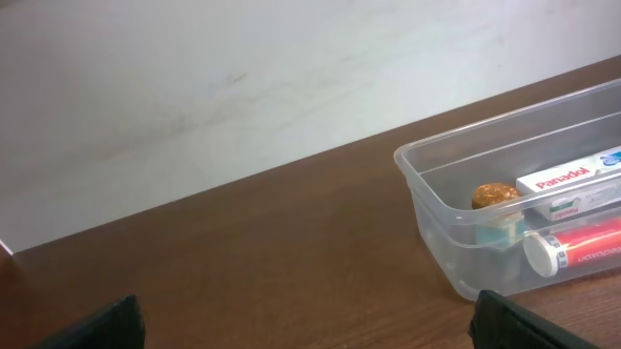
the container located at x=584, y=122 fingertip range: 387 mm
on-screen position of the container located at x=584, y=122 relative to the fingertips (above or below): above
